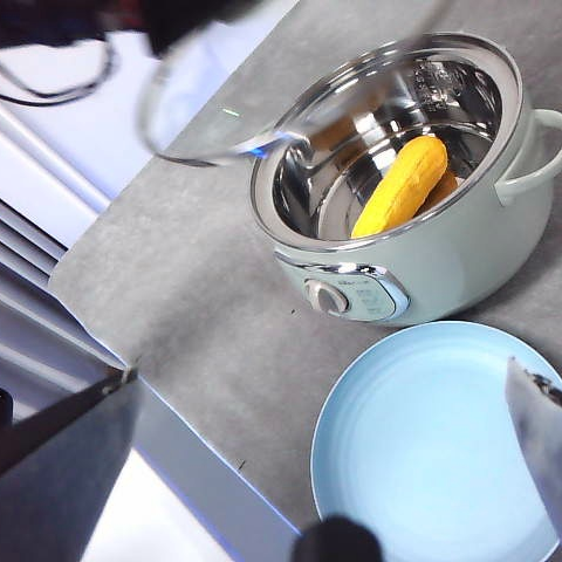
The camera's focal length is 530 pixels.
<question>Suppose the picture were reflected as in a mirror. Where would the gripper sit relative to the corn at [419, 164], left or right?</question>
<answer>right</answer>
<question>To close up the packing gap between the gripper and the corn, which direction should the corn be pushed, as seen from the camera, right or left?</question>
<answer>left</answer>
